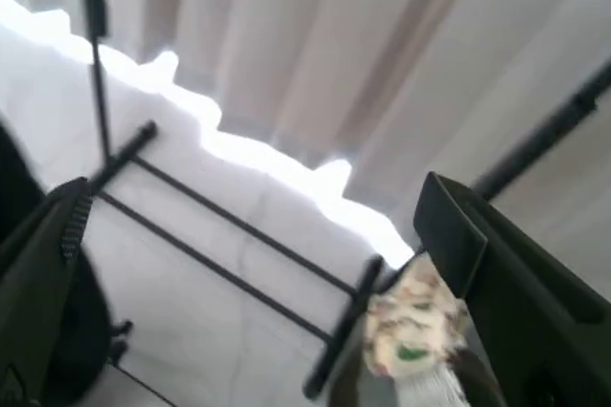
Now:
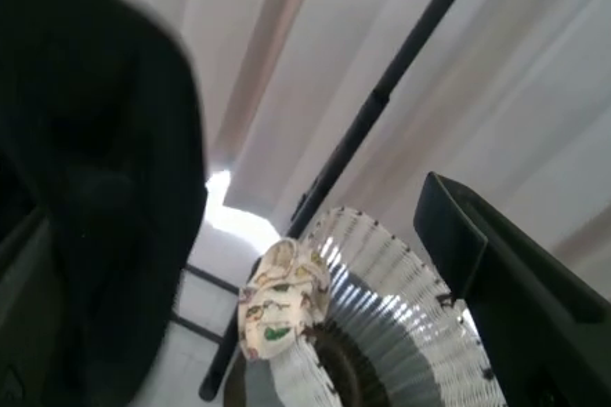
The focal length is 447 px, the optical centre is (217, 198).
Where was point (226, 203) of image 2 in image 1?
[344, 195]
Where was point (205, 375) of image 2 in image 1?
[310, 373]
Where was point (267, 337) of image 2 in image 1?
[400, 355]
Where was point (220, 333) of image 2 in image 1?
[327, 330]
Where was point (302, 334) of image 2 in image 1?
[443, 360]
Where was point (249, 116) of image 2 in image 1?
[382, 106]
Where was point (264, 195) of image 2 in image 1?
[388, 190]
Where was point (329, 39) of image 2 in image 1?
[494, 24]
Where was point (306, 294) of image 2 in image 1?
[449, 316]
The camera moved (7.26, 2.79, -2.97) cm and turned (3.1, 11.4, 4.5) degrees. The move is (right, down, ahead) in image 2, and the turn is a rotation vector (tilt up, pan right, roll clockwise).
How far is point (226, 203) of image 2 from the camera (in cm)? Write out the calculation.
In image 1: (344, 195)
Lens distortion: small
Corrected for the turn = (344, 195) rotated by (-3.1, -11.4, -4.5) degrees = (252, 213)
Parallax in x = 252 - 226 = 26 px
Pixels from centre = 252 - 217 = 35 px
Depth = (focal length * move right - pixels from centre * move ahead) / parallax = (447 * 7.26 - 35 * (-2.97)) / 26 = (3245.22 - (-103.95)) / 26 = 3349.17 / 26 = 128.8 cm
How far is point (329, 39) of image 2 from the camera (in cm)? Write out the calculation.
In image 1: (494, 24)
Lens distortion: too large to triangulate
Depth ~ 86.6 cm
